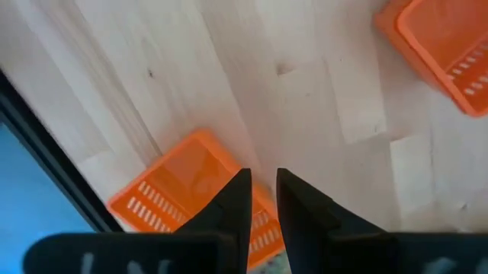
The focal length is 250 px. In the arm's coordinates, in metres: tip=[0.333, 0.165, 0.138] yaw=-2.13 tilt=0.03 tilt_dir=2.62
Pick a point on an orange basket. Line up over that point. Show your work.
Orange basket: pixel (451, 46)
Where the gripper would land: (254, 100)
Offset right in the image: about 0.176 m
Offset up in the image: about 0.051 m
Image right, in the arm's axes = (cos(yaw), sin(yaw)) = (cos(-2.13), sin(-2.13)) = (-0.531, -0.848)
Image up, in the arm's axes = (-sin(yaw), cos(yaw)) = (0.848, -0.531)
Move = offset right * image right + offset up * image up = 0.176 * (-0.531, -0.848) + 0.051 * (0.848, -0.531) = (-0.050, -0.176) m
New position = tip + move = (0.333, 0.165) + (-0.050, -0.176) = (0.283, -0.011) m
Length of the move = sqrt((-0.050)^2 + (-0.176)^2) = 0.183 m
Lined up before moving (within 0.02 m)? 0.183 >= 0.02, so no
